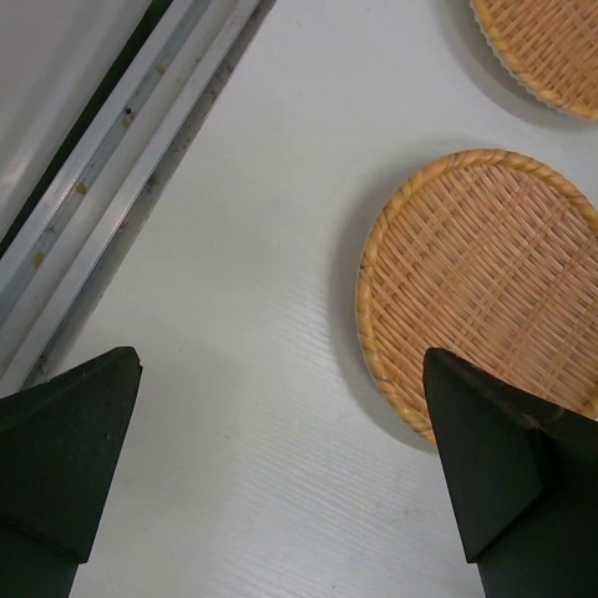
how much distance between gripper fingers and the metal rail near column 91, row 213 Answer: Around 176 millimeters to the metal rail near column 91, row 213.
